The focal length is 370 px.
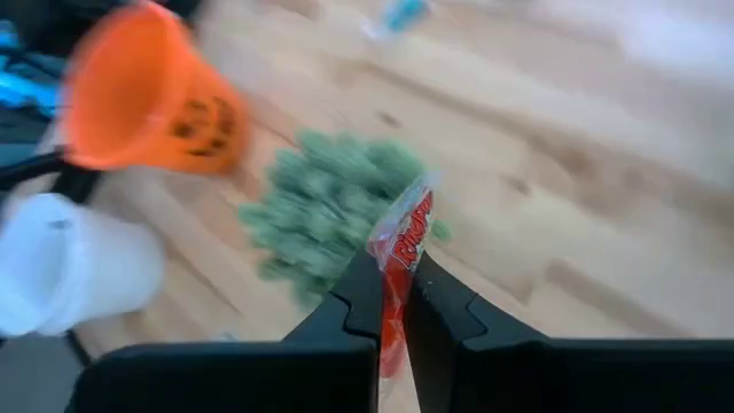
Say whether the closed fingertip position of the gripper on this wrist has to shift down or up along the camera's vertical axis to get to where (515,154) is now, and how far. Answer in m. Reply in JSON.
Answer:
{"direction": "up", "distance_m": 0.062}

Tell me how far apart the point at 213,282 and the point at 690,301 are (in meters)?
0.436

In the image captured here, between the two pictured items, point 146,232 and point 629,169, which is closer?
point 629,169

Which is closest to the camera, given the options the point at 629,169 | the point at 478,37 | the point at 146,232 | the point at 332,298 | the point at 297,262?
the point at 332,298

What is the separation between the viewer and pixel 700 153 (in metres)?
0.274

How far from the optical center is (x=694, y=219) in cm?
26.7

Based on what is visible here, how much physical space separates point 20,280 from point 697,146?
67.2 centimetres

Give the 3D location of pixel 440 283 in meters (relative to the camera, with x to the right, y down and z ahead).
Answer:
(0.016, 0.017, 0.080)

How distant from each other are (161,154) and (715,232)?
456 mm

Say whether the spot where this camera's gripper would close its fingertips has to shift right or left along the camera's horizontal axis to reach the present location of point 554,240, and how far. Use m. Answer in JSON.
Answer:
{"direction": "right", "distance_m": 0.143}

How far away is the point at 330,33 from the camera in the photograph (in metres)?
0.438

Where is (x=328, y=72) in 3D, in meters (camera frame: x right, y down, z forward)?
(-0.042, -0.151, 0.427)

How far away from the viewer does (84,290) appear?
14.43 inches

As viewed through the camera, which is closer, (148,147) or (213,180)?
(148,147)

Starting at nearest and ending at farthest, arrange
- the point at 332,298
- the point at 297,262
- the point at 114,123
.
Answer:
the point at 332,298 → the point at 297,262 → the point at 114,123

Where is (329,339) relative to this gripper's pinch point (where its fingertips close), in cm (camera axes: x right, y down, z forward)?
(-1.6, 0.3, -5.0)

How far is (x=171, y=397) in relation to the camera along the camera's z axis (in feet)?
0.119

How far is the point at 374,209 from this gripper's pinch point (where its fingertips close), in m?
0.129

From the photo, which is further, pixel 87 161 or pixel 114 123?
pixel 114 123

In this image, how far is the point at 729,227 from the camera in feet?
0.849

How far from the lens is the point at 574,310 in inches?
11.21

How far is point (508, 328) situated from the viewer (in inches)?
2.44

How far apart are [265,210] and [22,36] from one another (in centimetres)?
41.9

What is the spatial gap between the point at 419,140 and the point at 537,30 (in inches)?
5.78

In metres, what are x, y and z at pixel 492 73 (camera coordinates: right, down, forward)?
(0.120, -0.123, 0.350)

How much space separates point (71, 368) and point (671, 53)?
741mm

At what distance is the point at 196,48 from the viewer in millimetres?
530
